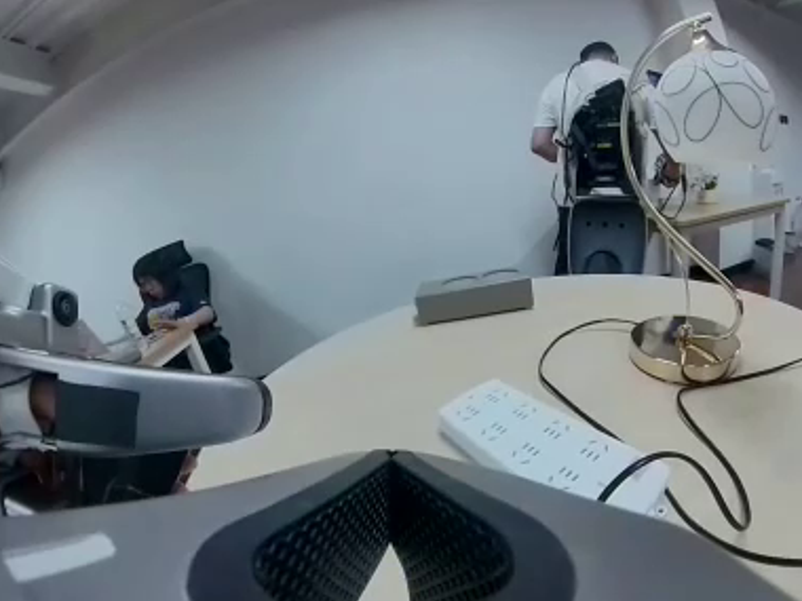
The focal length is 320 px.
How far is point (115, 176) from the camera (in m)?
1.636
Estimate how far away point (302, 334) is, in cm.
198.7
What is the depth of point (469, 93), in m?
1.689
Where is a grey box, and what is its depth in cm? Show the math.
Position in the image: (499, 289)
Edges: (415, 304), (530, 286)
Span in pixels = √((530 − 415)² + (304 − 286)²) = 116 px
Actual span ≈ 22.8 cm
Distance = focal length × actual span ÷ span in pixels = 320 × 22.8 ÷ 116 = 62.9 cm
